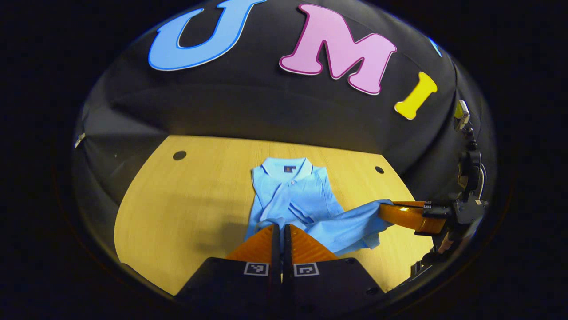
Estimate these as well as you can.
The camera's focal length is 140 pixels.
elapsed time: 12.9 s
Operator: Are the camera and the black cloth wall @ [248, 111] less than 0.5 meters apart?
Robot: Yes.
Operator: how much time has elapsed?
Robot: 12.9 s
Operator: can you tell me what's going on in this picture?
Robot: a fisheye view from a gripper shows a light blue shirt on a wooden table, with another orange-fingered gripper at its sleeve and big colourful letters on a black backdrop behind.
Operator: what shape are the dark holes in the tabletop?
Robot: round
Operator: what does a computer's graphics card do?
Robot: it handles drawing the images and video that show up on the screen.
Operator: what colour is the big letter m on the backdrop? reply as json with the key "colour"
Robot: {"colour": "pink"}
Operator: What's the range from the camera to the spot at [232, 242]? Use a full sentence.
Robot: The spot at [232, 242] appears at a camera distance of 0.256 meters.
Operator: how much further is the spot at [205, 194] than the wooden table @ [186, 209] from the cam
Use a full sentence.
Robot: The depth of the spot at [205, 194] minus the depth of the wooden table @ [186, 209] comes out to 0.050 meters.
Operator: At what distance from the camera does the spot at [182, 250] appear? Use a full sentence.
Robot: From the lens, the spot at [182, 250] is about 0.200 meters away.
